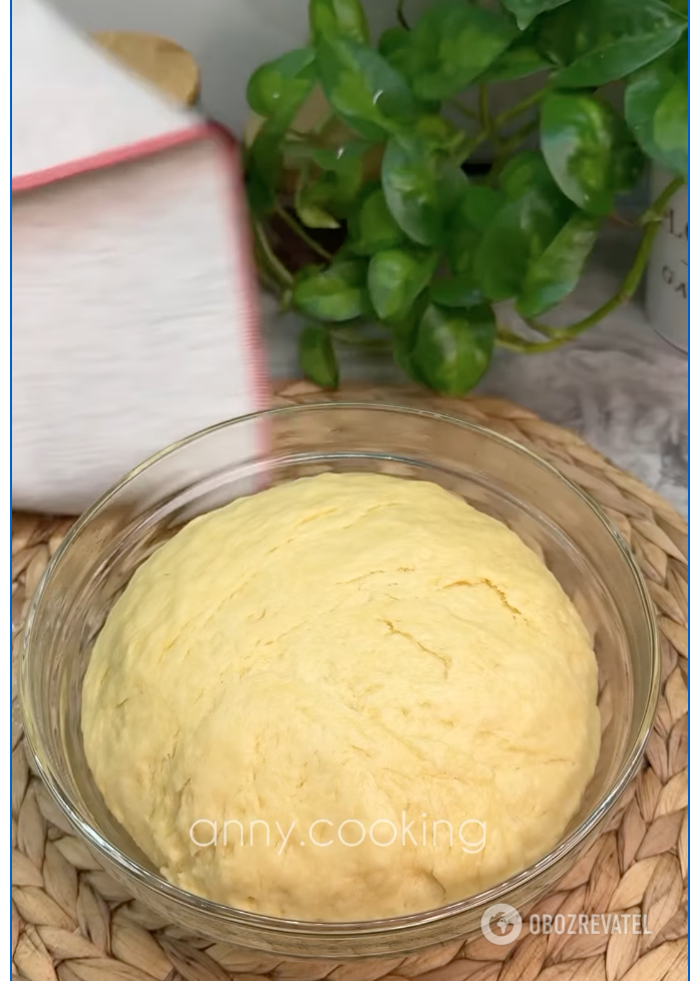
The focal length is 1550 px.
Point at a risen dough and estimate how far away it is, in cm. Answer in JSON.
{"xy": [343, 699], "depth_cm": 58.8}
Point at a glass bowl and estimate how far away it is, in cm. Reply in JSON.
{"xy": [291, 458], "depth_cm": 72.0}
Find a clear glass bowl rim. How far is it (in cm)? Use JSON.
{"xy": [340, 928], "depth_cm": 53.8}
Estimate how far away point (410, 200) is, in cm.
67.2
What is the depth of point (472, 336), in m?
0.72
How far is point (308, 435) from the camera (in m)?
0.71
